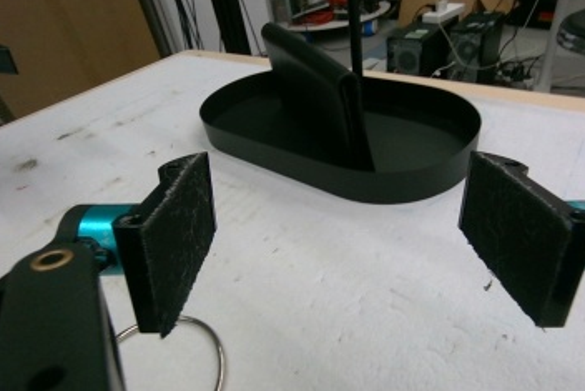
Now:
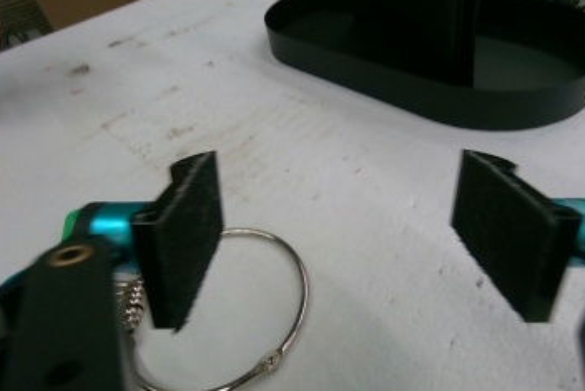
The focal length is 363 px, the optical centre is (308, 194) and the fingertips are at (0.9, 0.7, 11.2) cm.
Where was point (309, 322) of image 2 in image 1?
out of view
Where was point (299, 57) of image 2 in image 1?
[231, 145]
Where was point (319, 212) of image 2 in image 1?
[240, 292]
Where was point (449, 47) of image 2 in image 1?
[348, 137]
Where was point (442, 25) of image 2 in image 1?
[340, 120]
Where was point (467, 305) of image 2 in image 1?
[360, 369]
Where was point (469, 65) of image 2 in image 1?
[367, 153]
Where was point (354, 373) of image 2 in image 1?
out of view
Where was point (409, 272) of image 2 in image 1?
[313, 343]
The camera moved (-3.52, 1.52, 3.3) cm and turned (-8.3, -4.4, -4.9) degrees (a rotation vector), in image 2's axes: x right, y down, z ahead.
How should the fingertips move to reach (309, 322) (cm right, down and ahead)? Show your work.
Same point in image 1: out of view, so can't triangulate
Estimated depth ≈ 15.9 cm
Right of the camera = (x - centre x) * depth / focal length = (309 - 308) * 15.9 / 363 = 0.0 cm
Down from the camera = (y - centre y) * depth / focal length = (322 - 194) * 15.9 / 363 = 5.6 cm
From the fingertips = (right, down, depth) - fingertips = (0.0, 5.6, 15.9) - (0.9, 0.7, 11.2) = (-0.9, 4.9, 4.7) cm
Between the fingers? no
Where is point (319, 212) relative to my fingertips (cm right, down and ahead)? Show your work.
Same point in image 1: (240, 292)
Lens distortion: small
Without the rotation = (240, 292) rotated by (8.3, 4.4, 4.9) degrees = (264, 232)
Disparity in x = 264 - 319 = -55 px
Pixels from centre = 264 - 308 = -44 px
Depth = (focal length * move right - pixels from centre * move ahead) / disparity = (363 * (-3.52) - (-44) * 3.3) / (-55) = (-1277.76 - (-145.2)) / (-55) = -1132.56 / (-55) = 20.6 cm
Right of the camera = (x - centre x) * depth / focal length = (319 - 308) * 20.6 / 363 = 0.6 cm
Down from the camera = (y - centre y) * depth / focal length = (212 - 194) * 20.6 / 363 = 1.0 cm
From the fingertips = (right, down, depth) - fingertips = (0.6, 1.0, 20.6) - (0.9, 0.7, 11.2) = (-0.3, 0.3, 9.4) cm
Between the fingers? no
